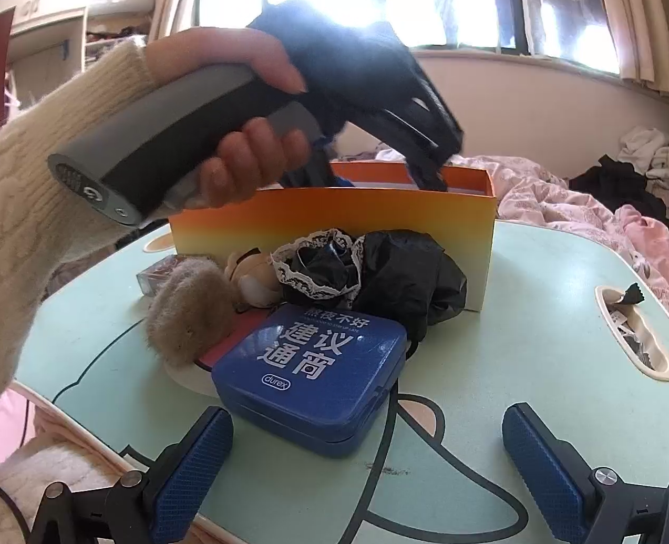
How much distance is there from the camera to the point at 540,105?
80.2cm

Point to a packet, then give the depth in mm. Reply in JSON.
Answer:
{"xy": [157, 274], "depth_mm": 190}

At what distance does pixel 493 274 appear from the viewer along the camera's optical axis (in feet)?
0.610

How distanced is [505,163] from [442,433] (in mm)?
751

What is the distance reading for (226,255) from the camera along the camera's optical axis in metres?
0.194

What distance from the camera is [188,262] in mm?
141

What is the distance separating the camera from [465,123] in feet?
3.135

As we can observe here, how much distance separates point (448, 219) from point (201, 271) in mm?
109

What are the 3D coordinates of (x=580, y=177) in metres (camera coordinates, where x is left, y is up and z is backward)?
(-0.702, 0.308, -0.730)

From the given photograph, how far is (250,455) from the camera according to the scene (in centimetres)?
8.9

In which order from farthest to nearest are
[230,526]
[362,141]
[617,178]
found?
[362,141] > [617,178] > [230,526]

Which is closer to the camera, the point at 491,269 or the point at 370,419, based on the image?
the point at 370,419

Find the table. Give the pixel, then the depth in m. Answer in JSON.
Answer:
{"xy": [635, 331], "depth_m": 0.125}

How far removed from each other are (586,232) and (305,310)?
439mm

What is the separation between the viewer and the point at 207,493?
7.7 centimetres

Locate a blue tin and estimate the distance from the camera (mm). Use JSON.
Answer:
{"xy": [315, 373], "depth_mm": 93}

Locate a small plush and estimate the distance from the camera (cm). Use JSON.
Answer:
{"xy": [251, 279], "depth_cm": 14.8}

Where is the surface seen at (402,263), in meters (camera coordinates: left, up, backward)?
(-0.026, 0.003, -0.124)

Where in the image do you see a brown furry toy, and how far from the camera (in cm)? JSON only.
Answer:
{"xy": [188, 316], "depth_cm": 12.3}

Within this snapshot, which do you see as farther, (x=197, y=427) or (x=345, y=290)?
(x=345, y=290)

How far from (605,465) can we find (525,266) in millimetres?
152

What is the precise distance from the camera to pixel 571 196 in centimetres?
48.1

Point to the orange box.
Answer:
(336, 221)
